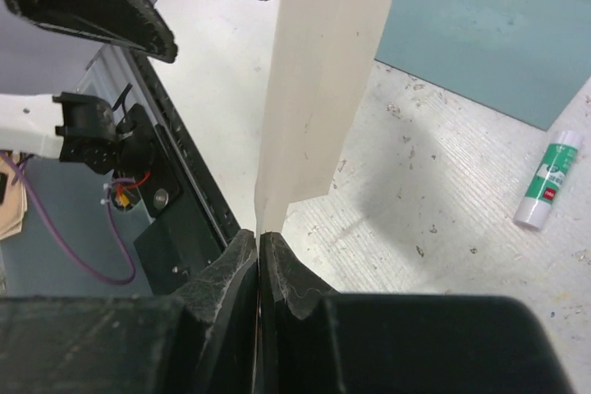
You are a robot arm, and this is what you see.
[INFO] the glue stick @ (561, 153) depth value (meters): 0.28
